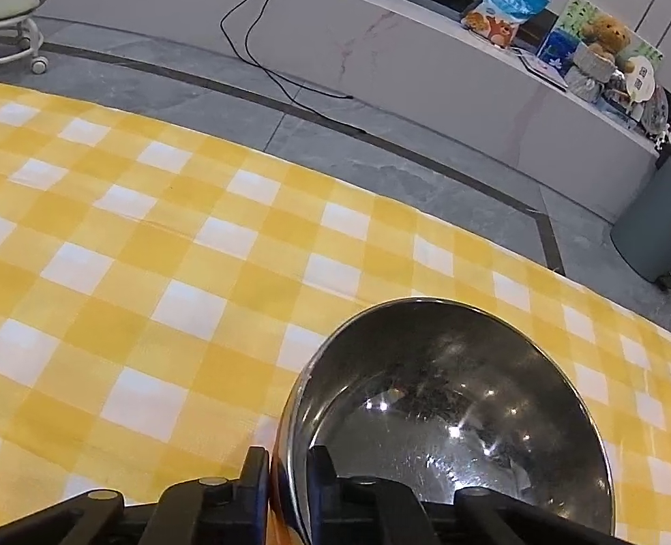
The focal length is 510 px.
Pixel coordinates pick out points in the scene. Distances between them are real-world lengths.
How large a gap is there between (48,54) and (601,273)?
5.264 feet

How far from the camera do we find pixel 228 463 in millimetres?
186

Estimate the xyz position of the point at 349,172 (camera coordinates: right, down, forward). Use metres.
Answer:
(0.033, -0.225, 1.134)

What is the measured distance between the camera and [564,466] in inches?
6.48

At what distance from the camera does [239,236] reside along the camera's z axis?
277 mm

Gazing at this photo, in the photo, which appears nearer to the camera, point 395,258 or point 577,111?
point 395,258

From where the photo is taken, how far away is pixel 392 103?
1413mm

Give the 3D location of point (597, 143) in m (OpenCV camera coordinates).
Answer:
(0.791, -0.409, 1.368)

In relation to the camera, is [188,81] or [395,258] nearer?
[395,258]

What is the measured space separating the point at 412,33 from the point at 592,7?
2.065 ft

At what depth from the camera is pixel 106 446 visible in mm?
172

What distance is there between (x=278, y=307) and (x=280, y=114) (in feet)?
3.486

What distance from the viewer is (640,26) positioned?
51.54 inches

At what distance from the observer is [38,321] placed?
0.645 ft

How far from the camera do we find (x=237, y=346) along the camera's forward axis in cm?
22.6

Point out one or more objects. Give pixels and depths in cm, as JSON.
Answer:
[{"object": "shiny steel bowl", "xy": [454, 401], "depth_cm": 18.4}, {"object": "long white bench", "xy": [359, 18], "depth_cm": 126.0}, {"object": "grey bin", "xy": [669, 210], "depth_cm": 125.8}, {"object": "yellow-and-white checked tablecloth", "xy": [19, 291], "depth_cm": 20.3}]

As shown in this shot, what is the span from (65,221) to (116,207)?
0.099ft

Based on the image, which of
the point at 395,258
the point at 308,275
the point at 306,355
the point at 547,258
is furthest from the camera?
the point at 547,258
